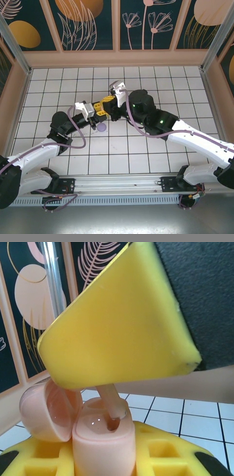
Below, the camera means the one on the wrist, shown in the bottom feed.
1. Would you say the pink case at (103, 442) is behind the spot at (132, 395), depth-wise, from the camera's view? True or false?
false
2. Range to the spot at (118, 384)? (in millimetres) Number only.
845
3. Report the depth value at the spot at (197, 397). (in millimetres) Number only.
738
